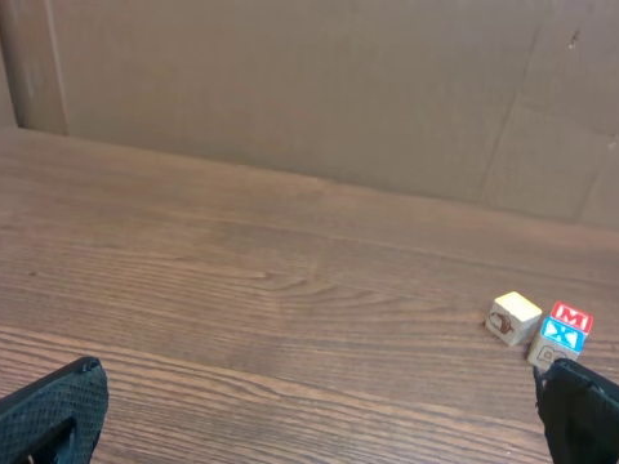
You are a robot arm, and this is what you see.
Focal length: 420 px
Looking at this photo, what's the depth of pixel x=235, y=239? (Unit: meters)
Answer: 0.448
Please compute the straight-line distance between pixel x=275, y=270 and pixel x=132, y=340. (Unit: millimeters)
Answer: 145
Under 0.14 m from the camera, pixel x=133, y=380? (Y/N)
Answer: N.
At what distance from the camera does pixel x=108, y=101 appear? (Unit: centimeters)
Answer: 64.5
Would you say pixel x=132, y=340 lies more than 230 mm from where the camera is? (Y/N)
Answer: Y.
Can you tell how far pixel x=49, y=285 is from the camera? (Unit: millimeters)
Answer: 354
